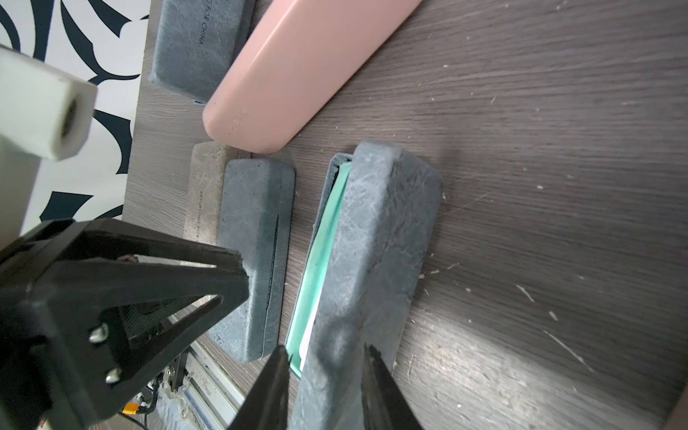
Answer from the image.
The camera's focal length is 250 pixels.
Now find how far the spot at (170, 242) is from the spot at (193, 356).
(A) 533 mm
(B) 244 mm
B
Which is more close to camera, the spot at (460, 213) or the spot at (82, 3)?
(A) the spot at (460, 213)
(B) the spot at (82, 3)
A
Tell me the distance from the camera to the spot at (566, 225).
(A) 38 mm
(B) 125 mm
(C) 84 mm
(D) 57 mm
B
